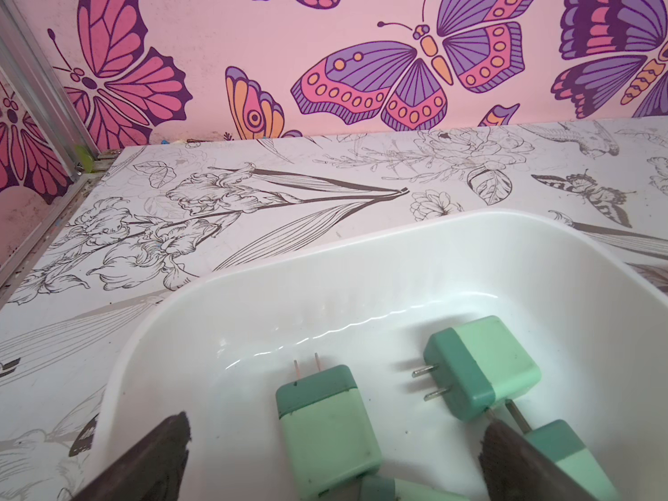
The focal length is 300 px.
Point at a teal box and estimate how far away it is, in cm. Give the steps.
Pixel: (330, 442)
Opposite edges: (286, 446), (367, 417)
Size in pixels = √((367 − 286)² + (446 − 417)²) = 86 px
Real size ≈ 4.0 cm
Distance = focal length × real size / size in pixels = 300 × 4.0 / 86 = 14.0 cm
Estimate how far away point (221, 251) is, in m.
0.263
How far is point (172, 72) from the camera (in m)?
0.379
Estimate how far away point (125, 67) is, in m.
0.373
